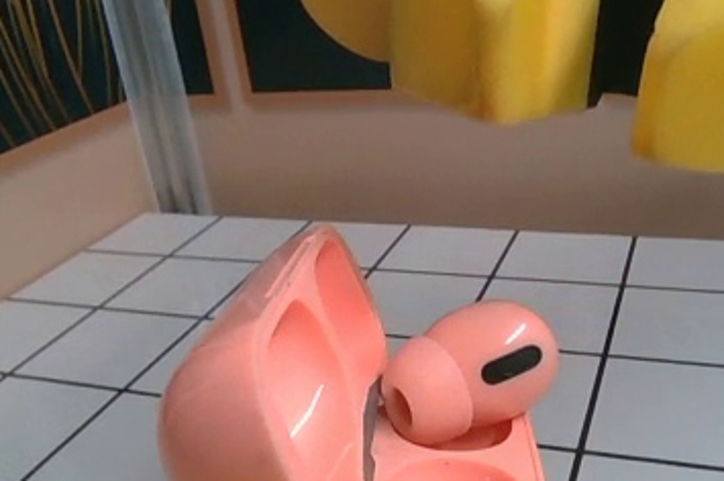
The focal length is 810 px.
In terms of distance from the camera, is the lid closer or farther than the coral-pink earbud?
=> closer
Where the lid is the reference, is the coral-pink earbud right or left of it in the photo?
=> right
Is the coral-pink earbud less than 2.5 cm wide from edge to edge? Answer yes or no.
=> yes
